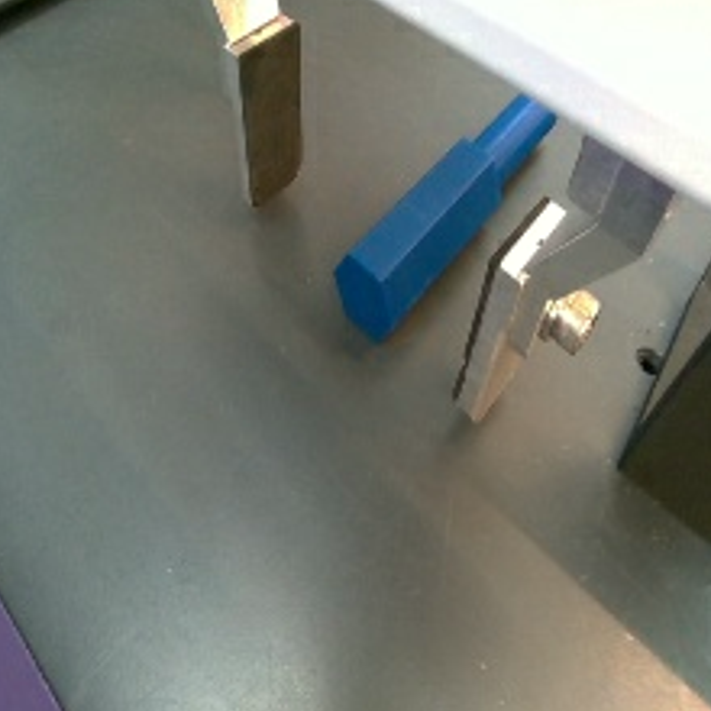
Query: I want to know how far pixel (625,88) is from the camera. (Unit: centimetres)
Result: Maybe 6.4 cm.
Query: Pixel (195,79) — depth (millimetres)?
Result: Pixel (195,79) sits about 207 mm away.
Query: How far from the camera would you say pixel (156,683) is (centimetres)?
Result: Approximately 10.5 cm.
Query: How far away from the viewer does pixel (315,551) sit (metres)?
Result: Roughly 0.120 m.
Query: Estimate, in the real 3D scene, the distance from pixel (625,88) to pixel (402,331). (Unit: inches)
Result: Around 3.6 in.
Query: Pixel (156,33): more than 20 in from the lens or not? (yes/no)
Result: No
